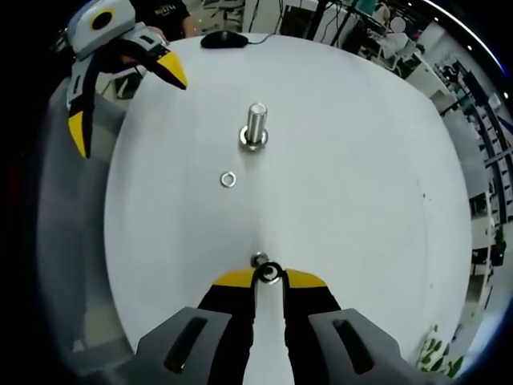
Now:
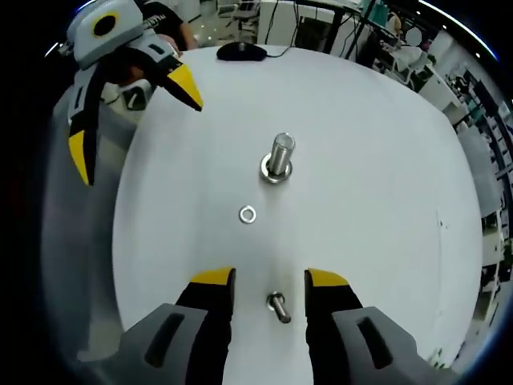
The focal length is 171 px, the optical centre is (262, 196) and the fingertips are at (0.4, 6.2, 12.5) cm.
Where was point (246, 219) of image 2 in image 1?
[227, 184]
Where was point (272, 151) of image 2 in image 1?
[248, 120]
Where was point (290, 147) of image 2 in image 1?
[263, 114]
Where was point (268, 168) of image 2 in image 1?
[246, 137]
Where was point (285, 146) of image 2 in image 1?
[259, 113]
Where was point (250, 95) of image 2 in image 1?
[231, 77]
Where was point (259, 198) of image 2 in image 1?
[238, 164]
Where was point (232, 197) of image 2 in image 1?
[214, 165]
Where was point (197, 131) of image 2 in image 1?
[182, 109]
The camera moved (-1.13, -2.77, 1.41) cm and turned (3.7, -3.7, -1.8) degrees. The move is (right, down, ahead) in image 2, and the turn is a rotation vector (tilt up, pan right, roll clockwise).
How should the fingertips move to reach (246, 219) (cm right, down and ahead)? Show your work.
Match in image 1: (227, 184)
Lens distortion: small
Corrected for the turn = (227, 184) rotated by (-3.7, 3.7, 1.8) degrees = (239, 194)
Disparity in y = 194 - 219 = -25 px
Pixels from centre = 194 - 196 = -2 px
Depth = (focal length · move down - pixels from centre · move ahead) / disparity = (171 · (-2.77) - (-2) · 1.41) / (-25) = (-473.67 - (-2.82)) / (-25) = -470.85 / (-25) = 18.8 cm
Right of the camera = (x - centre x) · depth / focal length = (246 - 262) · 18.8 / 171 = -1.8 cm
Down from the camera = (y - centre y) · depth / focal length = (219 - 196) · 18.8 / 171 = 2.5 cm
Offset = (right, down, depth) - fingertips = (-1.8, 2.5, 18.8) - (0.4, 6.2, 12.5) = (-2.2, -3.7, 6.3) cm
Between the fingers? no
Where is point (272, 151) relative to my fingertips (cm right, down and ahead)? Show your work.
Match in image 1: (248, 120)
Lens distortion: too large to triangulate
Depth ≈ 15.7 cm
Right of the camera = (x - centre x) · depth / focal length = (272 - 262) · 15.7 / 171 = 0.9 cm
Down from the camera = (y - centre y) · depth / focal length = (151 - 196) · 15.7 / 171 = -4.1 cm
Offset = (right, down, depth) - fingertips = (0.9, -4.1, 15.7) - (0.4, 6.2, 12.5) = (0.5, -10.3, 3.2) cm
Between the fingers? no
